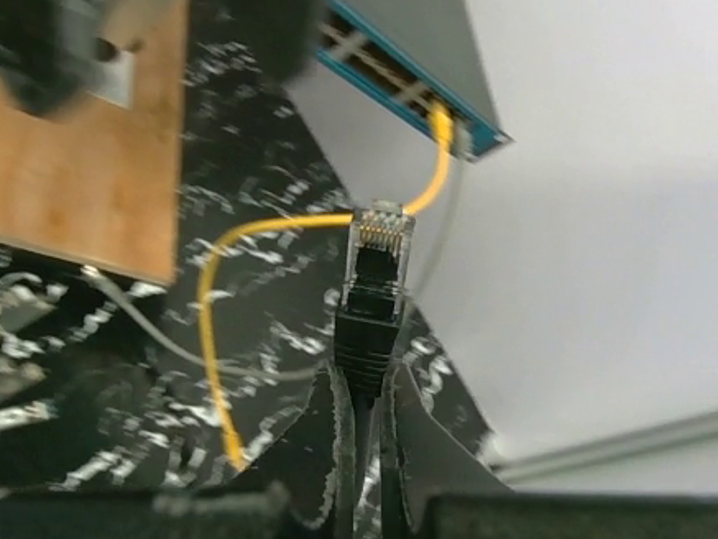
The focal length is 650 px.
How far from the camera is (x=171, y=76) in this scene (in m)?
0.703

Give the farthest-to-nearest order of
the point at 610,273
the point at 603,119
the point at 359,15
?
1. the point at 610,273
2. the point at 603,119
3. the point at 359,15

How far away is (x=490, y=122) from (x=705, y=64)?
23.6 centimetres

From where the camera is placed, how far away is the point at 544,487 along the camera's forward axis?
0.800 metres

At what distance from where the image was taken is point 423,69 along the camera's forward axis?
452mm

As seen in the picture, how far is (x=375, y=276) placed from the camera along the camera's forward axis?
12.5 centimetres

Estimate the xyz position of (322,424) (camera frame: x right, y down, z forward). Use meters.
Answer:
(-0.006, 0.025, 0.104)

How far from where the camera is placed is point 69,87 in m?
0.092

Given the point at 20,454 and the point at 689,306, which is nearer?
the point at 20,454

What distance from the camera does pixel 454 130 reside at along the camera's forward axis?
0.501 metres

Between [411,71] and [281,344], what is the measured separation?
334 mm

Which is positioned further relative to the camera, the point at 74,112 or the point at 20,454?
the point at 74,112

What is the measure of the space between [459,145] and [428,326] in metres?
0.403

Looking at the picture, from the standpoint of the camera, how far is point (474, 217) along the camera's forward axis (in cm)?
77.9

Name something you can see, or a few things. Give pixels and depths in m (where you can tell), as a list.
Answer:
- black cable (367, 322)
- port (386, 74): 0.452 m

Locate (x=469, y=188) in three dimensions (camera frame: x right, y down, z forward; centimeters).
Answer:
(13.1, -9.6, 76.8)

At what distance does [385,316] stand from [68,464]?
17.44 inches

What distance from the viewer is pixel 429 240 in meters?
0.825
